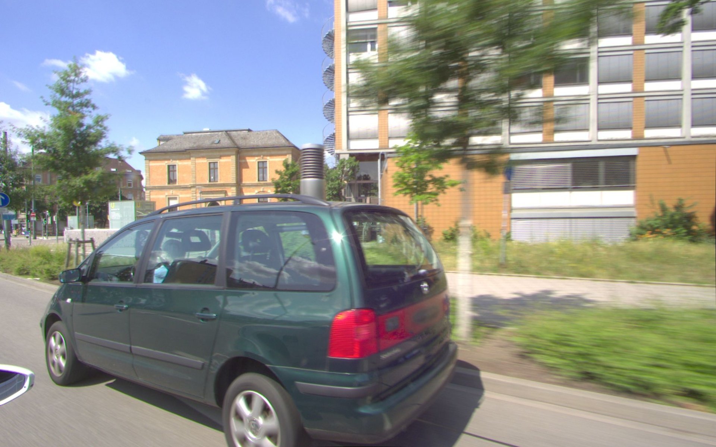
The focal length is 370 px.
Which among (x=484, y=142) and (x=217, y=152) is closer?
(x=484, y=142)

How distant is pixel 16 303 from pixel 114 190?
4.21 m

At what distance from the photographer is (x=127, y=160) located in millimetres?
11068

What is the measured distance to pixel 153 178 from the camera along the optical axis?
1892 inches

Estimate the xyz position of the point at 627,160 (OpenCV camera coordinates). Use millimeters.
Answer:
(13213, -3312, 17972)

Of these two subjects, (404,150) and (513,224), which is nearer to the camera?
(404,150)

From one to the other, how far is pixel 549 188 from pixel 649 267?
9.75 metres

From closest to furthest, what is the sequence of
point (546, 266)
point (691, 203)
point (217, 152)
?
point (546, 266), point (691, 203), point (217, 152)

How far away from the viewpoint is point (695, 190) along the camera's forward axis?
56.5 feet

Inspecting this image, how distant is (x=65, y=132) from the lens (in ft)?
34.6

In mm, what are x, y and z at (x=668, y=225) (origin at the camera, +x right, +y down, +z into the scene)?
(13829, -228, 16354)

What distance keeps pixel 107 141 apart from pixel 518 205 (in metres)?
17.7

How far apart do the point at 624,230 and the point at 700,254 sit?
7411mm

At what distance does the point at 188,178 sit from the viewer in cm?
4733

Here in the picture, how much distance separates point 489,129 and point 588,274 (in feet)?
22.9

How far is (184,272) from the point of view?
9.76 feet

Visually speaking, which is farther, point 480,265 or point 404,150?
point 404,150

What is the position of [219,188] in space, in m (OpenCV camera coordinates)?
(-17.36, -5.04, 45.91)

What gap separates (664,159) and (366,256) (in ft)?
70.4

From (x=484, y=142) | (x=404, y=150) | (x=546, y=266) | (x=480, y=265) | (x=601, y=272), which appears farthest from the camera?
(x=404, y=150)

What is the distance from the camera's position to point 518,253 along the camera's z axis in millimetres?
11187

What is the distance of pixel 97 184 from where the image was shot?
1108cm

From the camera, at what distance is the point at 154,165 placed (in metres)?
48.0
